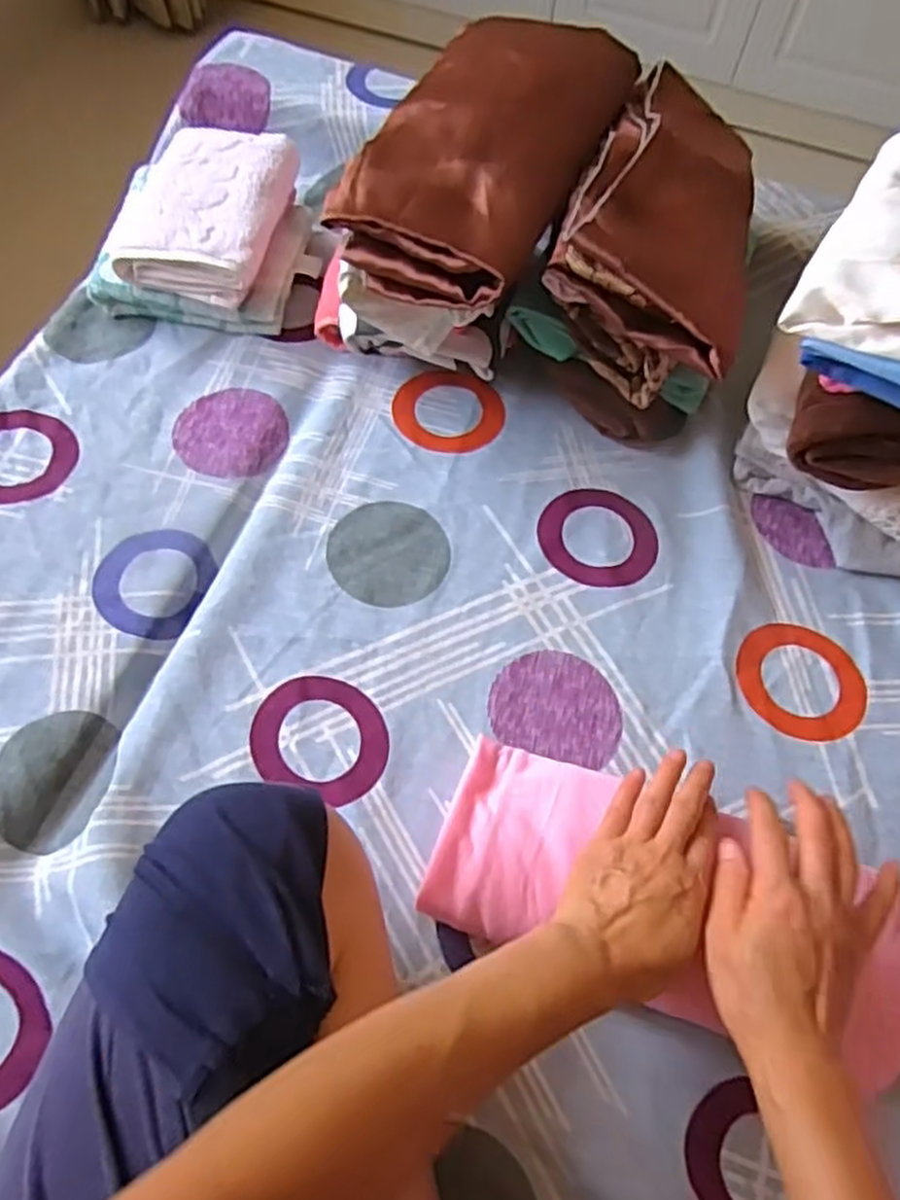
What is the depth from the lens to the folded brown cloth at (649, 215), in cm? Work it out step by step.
Opposite edges: (649, 72), (647, 408)
True size across the view ~ 26.5 cm
Size in the image = sqrt((649 - 647)**2 + (408 - 72)**2) = 336 px
Focal length ~ 760 px
Depth = focal length * true size / size in the image = 760 * 26.5 / 336 = 59.9 cm
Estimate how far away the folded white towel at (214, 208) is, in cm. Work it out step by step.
Opposite edges: (238, 131), (166, 292)
True size across the view ~ 15.8 cm
Size in the image = sqrt((238 - 166)**2 + (292 - 131)**2) = 176 px
Depth = focal length * true size / size in the image = 760 * 15.8 / 176 = 68.2 cm
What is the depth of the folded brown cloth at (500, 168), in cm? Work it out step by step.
Opposite edges: (567, 24), (391, 298)
True size across the view ~ 24.5 cm
Size in the image = sqrt((567 - 391)**2 + (298 - 24)**2) = 326 px
Depth = focal length * true size / size in the image = 760 * 24.5 / 326 = 57.1 cm
